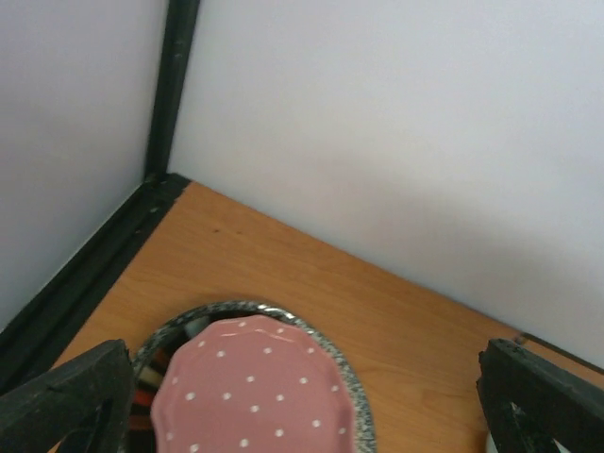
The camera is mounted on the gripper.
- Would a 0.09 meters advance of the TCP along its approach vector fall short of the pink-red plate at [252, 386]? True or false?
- true
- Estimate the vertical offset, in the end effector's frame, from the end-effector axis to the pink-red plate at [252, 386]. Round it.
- You'd move 0.23 meters down.
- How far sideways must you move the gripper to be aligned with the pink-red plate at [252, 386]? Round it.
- 0.05 meters to the left, more or less.
